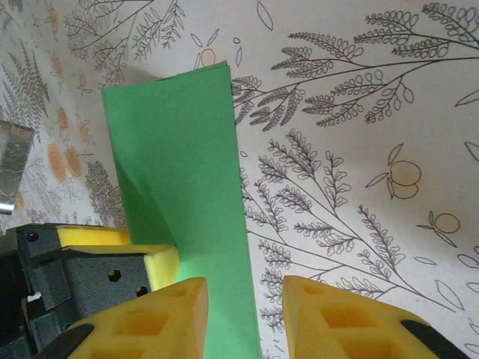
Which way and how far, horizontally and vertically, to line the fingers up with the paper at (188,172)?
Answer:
3.1 cm to the left, 0.5 cm up
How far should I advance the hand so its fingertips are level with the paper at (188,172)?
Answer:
8.4 cm
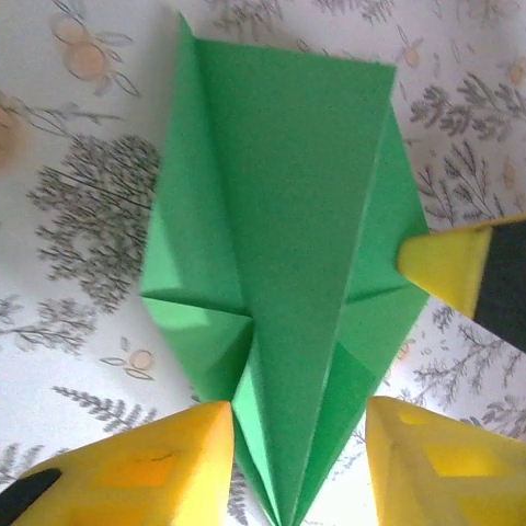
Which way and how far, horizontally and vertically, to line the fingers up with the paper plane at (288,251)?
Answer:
0.3 cm to the left, 1.2 cm up
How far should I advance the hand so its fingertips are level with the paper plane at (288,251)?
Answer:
6.2 cm
